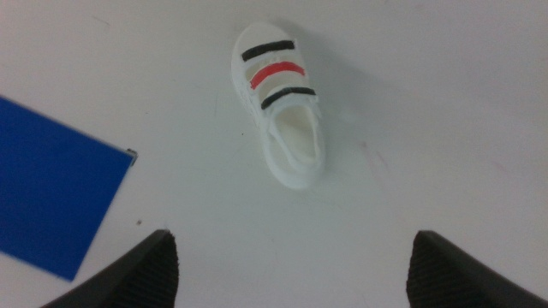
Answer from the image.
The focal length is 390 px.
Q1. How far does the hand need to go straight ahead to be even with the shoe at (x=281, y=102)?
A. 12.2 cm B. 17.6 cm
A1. B

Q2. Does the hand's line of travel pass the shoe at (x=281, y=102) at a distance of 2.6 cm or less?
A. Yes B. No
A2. A

